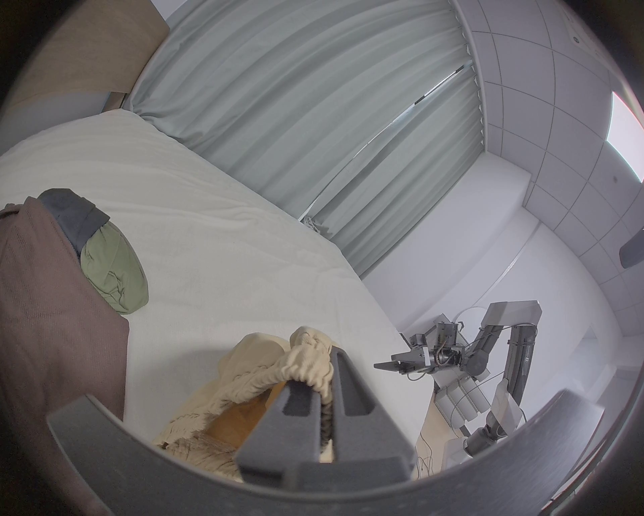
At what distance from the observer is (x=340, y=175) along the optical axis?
50.15 inches

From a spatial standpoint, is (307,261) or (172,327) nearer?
(172,327)

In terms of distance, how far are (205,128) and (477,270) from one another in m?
3.066

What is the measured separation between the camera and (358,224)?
1732 millimetres

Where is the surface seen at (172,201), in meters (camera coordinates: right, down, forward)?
(-0.410, -0.156, 0.375)

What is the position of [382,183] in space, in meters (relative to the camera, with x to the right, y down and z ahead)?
(0.549, -0.673, 1.440)

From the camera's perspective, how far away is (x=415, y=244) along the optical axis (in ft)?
6.873

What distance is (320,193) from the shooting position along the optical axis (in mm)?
1330

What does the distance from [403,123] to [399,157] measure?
11.26 inches

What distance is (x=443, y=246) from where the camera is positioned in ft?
6.375

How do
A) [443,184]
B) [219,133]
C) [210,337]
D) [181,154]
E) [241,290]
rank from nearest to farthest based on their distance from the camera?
1. [210,337]
2. [241,290]
3. [181,154]
4. [219,133]
5. [443,184]

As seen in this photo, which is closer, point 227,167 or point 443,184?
point 227,167

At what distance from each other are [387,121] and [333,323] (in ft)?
4.759

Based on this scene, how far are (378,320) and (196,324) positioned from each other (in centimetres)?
94.9

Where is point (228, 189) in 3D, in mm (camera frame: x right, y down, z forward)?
(-451, -329, 745)

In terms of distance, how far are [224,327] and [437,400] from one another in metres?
2.641

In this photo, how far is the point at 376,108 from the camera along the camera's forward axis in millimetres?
978

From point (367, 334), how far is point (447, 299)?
6.377 feet

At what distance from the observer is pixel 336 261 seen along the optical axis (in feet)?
4.304

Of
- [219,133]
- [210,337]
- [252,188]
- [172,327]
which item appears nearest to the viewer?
[172,327]

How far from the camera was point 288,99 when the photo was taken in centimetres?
78.2

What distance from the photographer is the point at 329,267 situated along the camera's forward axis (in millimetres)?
1033
